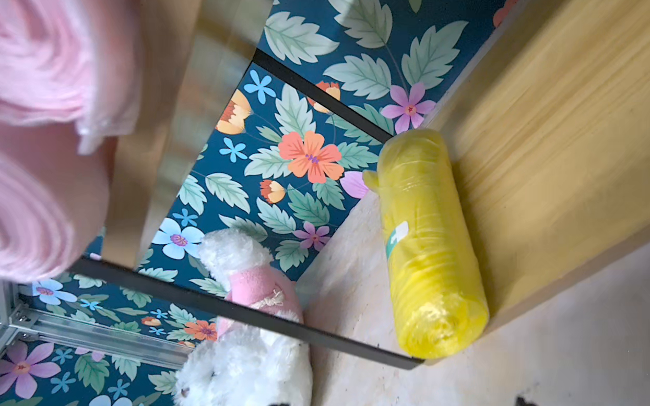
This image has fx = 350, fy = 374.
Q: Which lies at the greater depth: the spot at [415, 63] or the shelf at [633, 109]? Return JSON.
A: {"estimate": "spot at [415, 63]"}
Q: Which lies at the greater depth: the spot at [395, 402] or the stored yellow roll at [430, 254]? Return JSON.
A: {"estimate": "spot at [395, 402]"}
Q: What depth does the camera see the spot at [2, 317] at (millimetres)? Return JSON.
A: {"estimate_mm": 705}
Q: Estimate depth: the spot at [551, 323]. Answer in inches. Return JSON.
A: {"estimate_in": 5.6}
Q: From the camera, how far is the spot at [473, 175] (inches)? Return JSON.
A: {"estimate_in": 8.8}
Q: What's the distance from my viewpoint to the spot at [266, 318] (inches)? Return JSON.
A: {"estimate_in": 6.7}
